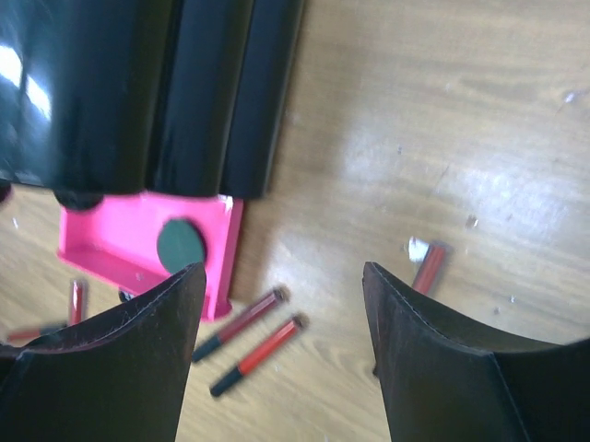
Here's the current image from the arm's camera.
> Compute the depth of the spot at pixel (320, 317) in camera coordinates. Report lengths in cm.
27.6 cm
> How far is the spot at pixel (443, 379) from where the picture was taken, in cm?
6.7 cm
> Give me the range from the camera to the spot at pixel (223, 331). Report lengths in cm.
29.6 cm
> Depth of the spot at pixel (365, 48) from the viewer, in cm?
25.6 cm
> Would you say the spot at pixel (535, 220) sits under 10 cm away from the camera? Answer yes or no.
no
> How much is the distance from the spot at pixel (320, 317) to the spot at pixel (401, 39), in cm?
20.8 cm
